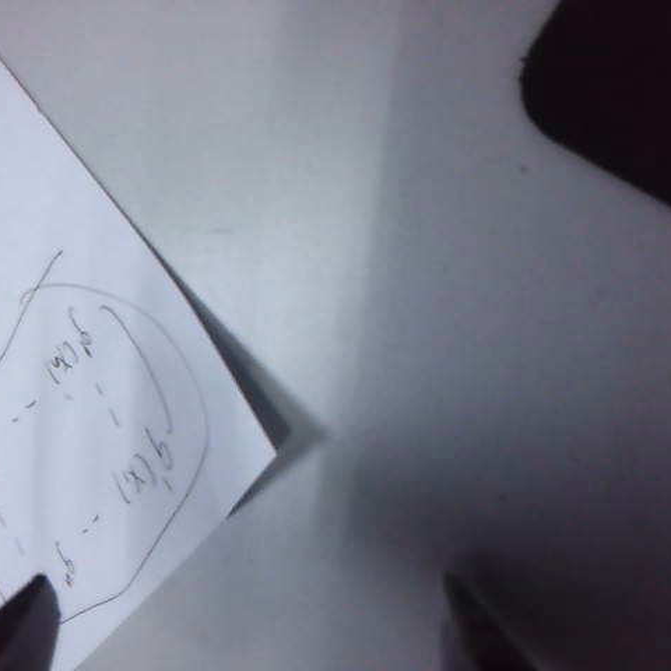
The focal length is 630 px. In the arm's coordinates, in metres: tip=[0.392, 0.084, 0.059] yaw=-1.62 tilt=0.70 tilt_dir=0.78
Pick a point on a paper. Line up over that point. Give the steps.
Paper: pixel (53, 422)
Where the gripper would land: (336, 521)
Offset right in the picture ≈ -0.080 m
Offset up in the picture ≈ 0.007 m
Picture right, in the arm's axes = (cos(yaw), sin(yaw)) = (cos(-1.62), sin(-1.62)) = (-0.049, -0.999)
Picture up, in the arm's axes = (-sin(yaw), cos(yaw)) = (0.999, -0.049)
Move = offset right * picture right + offset up * picture up = -0.080 * (-0.049, -0.999) + 0.007 * (0.999, -0.049) = (0.011, 0.080) m
New position = tip + move = (0.392, 0.084) + (0.011, 0.080) = (0.403, 0.164) m
Length of the move = sqrt(0.011^2 + 0.080^2) = 0.081 m
Lined up before the move (within 0.02 m)? 0.081 >= 0.02, so no
